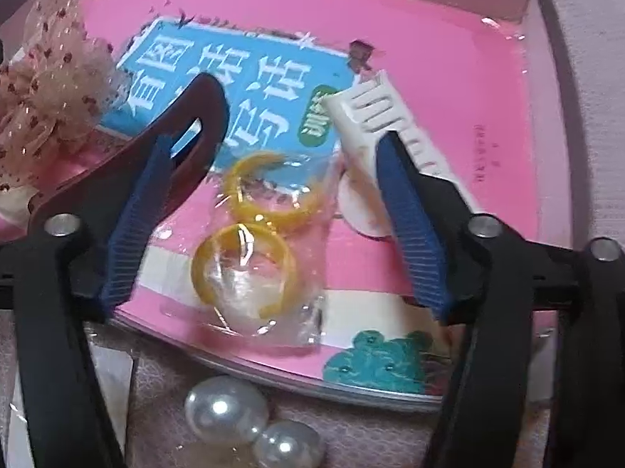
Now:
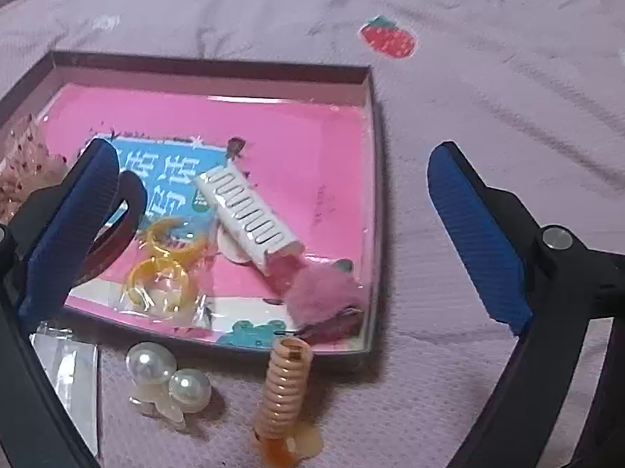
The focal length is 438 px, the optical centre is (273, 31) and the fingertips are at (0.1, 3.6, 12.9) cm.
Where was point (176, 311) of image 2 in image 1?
[275, 317]
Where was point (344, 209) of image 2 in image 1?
[512, 164]
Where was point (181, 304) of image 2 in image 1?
[283, 305]
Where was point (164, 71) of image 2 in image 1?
out of view
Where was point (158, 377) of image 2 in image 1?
[241, 436]
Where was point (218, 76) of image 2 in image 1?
out of view
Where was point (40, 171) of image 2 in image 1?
[69, 63]
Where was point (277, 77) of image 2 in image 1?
out of view
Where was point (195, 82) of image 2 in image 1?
out of view
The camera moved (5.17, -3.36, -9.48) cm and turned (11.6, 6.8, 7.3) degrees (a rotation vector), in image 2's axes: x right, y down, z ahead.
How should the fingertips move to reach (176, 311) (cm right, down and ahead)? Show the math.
In image 1: (275, 317)
Lens distortion: too large to triangulate
Depth ≈ 19.2 cm
Right of the camera ≈ -5.1 cm
Down from the camera ≈ 14.7 cm
Offset = (right, down, depth) − fingertips = (-5.1, 14.7, 19.2) − (0.1, 3.6, 12.9) = (-5.2, 11.1, 6.3) cm
Is that point where the fingertips would close? no
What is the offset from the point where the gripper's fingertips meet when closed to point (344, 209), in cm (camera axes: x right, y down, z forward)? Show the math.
In image 1: (512, 164)
Lens distortion: too large to triangulate
Depth ≈ 26.5 cm
Right of the camera ≈ 4.6 cm
Down from the camera ≈ 11.6 cm
Offset = (right, down, depth) − fingertips = (4.6, 11.6, 26.5) − (0.1, 3.6, 12.9) = (4.5, 8.0, 13.6) cm
Is that point where the fingertips would close? no
